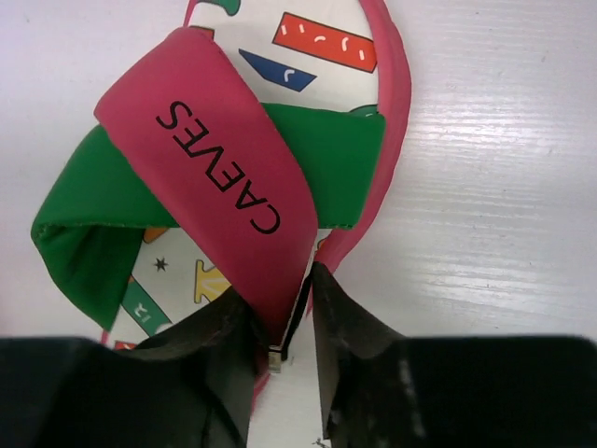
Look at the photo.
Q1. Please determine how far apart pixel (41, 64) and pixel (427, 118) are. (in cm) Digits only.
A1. 20.0

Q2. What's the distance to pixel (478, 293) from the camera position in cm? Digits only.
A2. 18.4

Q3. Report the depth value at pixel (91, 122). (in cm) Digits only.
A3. 19.4

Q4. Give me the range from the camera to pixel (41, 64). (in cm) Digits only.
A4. 19.1

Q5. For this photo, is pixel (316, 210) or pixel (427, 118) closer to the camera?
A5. pixel (316, 210)

